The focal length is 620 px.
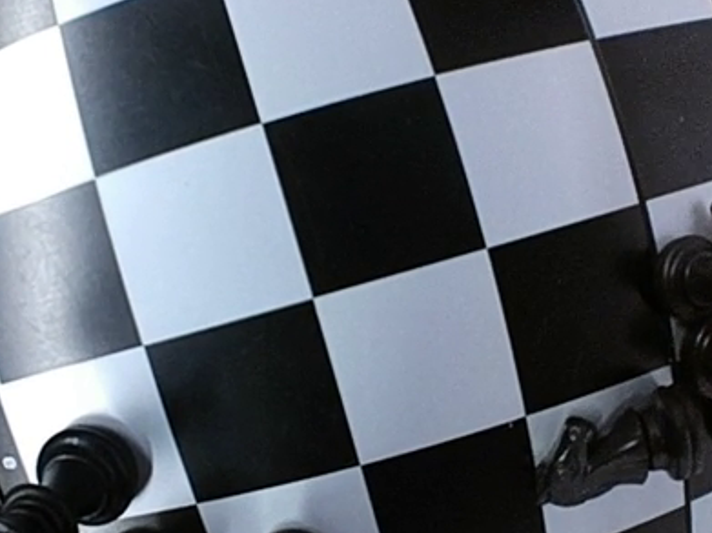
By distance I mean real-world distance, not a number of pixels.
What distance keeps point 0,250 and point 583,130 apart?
0.362ft

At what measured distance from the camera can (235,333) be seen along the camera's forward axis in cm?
10.5

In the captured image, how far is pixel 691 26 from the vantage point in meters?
0.11

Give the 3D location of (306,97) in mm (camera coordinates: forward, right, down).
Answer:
(104, -8, -29)

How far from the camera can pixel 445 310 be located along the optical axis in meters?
0.11

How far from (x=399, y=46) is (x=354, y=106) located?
1.4 centimetres

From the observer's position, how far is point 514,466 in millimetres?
109

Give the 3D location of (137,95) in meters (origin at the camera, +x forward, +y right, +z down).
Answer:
(0.103, -0.038, -0.031)

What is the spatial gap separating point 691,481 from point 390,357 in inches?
2.79

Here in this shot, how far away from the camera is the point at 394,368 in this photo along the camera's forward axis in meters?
0.11

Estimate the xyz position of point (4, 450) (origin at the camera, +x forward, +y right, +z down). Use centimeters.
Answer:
(10.4, -6.9, 3.6)

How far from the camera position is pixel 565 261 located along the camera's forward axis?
10.8 cm

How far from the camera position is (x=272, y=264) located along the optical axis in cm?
10.5

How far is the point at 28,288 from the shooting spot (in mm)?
103

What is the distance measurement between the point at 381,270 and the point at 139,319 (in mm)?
43

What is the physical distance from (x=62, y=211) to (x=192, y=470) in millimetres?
53

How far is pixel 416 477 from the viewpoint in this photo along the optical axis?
0.11 meters

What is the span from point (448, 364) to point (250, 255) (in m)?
0.04
